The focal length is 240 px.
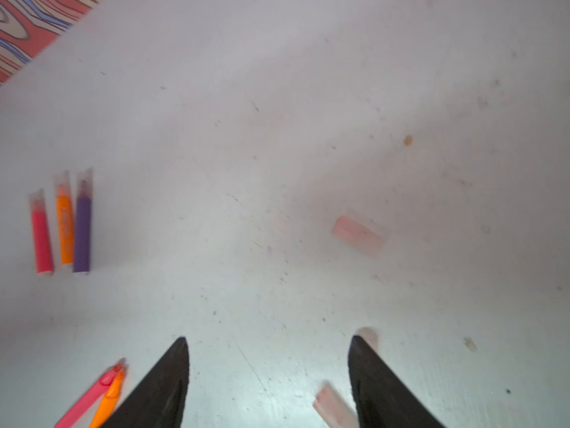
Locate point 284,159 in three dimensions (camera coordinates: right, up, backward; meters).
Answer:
(-0.002, 0.048, -0.226)

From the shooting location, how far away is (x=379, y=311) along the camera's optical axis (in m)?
0.184

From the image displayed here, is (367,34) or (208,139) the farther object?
(208,139)

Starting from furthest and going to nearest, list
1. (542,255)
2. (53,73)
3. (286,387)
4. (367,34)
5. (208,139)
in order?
(53,73) > (208,139) > (367,34) > (286,387) > (542,255)

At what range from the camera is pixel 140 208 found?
27.6cm

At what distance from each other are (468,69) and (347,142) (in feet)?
0.312

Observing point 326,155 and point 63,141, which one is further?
point 63,141

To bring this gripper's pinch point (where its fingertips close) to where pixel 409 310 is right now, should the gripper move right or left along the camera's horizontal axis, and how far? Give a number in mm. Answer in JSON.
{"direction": "right", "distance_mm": 97}

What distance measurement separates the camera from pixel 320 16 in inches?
9.29

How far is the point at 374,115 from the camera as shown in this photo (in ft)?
0.676

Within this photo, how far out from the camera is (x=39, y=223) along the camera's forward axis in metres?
0.328

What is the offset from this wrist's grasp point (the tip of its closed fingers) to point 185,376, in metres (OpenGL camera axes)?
(-0.028, -0.008, 0.006)

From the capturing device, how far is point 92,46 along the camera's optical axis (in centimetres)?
36.3

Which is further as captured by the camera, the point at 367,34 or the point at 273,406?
the point at 367,34

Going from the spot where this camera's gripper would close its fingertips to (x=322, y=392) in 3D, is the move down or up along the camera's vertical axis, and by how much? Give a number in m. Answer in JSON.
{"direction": "down", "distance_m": 0.078}

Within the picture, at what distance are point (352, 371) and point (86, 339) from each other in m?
0.337

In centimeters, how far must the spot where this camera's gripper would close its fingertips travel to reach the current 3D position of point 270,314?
11.9

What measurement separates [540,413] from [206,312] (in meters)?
0.237

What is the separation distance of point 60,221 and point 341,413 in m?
0.394

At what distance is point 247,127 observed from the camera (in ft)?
0.802

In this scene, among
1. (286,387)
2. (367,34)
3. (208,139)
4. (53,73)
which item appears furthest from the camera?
(53,73)

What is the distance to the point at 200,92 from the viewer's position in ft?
0.894

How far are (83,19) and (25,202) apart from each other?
31.4 cm

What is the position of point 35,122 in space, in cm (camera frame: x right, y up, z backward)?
(-45.1, 15.4, -39.1)

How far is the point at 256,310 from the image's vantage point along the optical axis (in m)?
0.213

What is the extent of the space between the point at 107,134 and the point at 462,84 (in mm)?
403

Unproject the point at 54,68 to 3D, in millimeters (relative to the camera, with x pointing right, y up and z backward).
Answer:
(-419, 248, -396)
